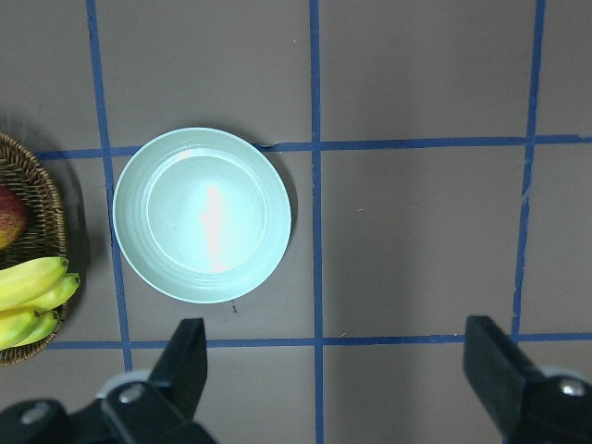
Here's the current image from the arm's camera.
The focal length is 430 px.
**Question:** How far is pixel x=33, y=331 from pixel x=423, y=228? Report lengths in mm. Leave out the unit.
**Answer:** 440

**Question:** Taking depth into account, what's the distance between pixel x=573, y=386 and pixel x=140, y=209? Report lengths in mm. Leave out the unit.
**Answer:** 466

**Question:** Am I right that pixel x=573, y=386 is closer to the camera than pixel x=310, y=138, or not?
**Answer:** Yep.

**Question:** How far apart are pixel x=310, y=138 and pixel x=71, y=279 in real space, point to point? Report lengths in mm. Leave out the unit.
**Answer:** 297

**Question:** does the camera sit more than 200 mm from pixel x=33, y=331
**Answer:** Yep.

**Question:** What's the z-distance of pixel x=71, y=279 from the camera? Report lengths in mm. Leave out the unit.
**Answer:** 455

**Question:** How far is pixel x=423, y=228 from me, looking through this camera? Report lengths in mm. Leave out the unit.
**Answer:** 501

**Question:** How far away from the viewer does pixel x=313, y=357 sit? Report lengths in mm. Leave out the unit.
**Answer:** 534

